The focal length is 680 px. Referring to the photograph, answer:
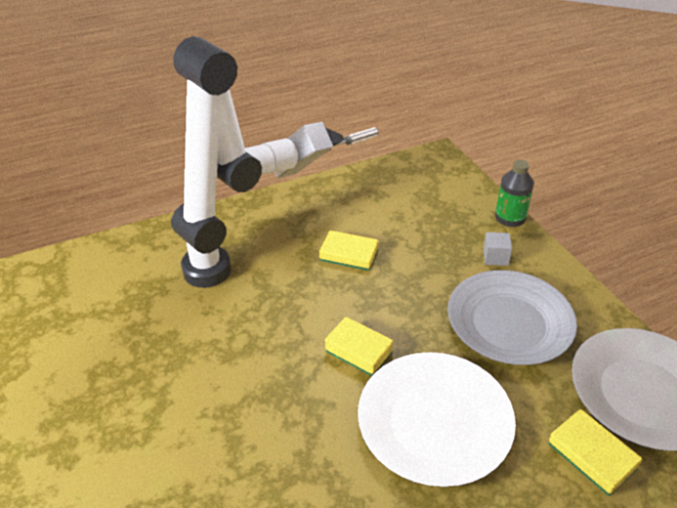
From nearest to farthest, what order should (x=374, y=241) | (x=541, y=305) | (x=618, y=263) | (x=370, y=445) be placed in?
(x=370, y=445)
(x=541, y=305)
(x=374, y=241)
(x=618, y=263)

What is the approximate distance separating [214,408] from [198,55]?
1.758ft

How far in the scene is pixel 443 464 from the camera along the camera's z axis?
3.187ft

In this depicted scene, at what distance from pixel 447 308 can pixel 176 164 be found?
189.3cm

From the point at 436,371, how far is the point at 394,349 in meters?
0.086

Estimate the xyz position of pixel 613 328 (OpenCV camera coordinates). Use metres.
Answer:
(0.477, 0.130, 1.165)

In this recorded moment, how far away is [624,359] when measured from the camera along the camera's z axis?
43.67 inches

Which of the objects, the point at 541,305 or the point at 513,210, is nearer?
the point at 541,305

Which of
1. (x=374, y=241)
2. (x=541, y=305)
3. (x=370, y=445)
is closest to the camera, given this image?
(x=370, y=445)

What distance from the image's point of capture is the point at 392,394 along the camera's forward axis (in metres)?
1.061

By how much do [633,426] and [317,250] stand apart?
0.635m

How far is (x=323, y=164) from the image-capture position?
110.78 inches

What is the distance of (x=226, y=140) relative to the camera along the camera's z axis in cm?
111.4

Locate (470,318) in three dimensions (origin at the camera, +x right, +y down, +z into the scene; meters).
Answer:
(0.230, 0.113, 1.178)

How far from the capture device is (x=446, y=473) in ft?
3.129

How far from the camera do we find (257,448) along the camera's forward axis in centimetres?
100.3

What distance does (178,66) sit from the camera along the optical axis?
3.404 ft

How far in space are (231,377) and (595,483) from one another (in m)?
0.569

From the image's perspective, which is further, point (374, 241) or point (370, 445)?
point (374, 241)

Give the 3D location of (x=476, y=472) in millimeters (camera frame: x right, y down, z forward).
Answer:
(193, 306, 948)

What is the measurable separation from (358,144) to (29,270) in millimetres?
1835

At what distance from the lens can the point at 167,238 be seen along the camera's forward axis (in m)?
1.353
